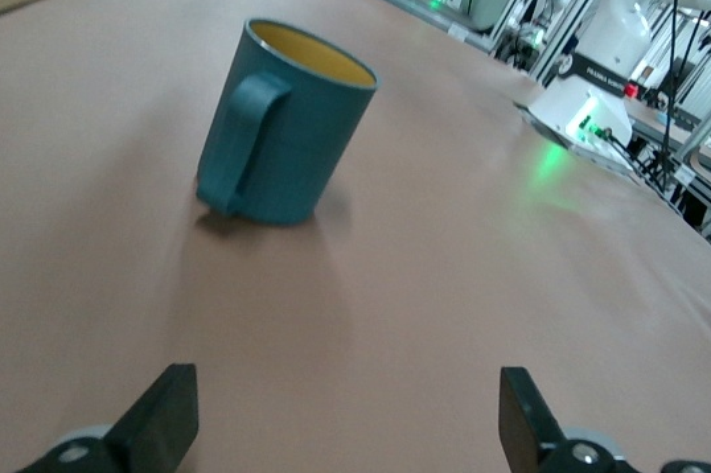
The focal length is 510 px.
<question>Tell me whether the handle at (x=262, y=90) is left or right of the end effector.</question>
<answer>left</answer>
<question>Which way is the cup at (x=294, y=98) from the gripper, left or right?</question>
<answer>left</answer>
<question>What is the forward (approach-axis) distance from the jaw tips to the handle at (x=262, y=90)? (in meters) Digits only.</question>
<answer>0.081</answer>
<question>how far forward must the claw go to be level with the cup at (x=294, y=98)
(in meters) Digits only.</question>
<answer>0.094</answer>
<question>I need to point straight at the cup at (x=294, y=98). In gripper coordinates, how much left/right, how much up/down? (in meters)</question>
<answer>left 0.033, up 0.095</answer>
